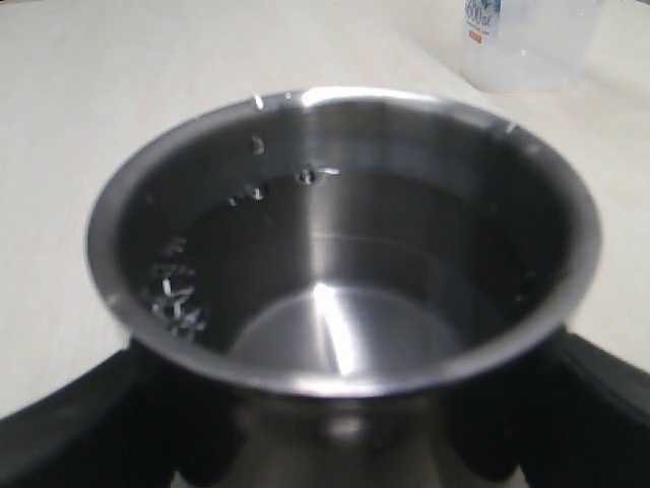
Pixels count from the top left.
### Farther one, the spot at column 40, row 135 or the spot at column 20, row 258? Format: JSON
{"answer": "spot at column 40, row 135"}

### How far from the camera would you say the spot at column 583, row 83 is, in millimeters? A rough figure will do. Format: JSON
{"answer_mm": 311}

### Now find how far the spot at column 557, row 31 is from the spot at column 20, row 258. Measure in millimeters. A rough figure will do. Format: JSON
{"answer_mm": 286}

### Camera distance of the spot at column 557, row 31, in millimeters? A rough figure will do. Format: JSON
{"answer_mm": 278}

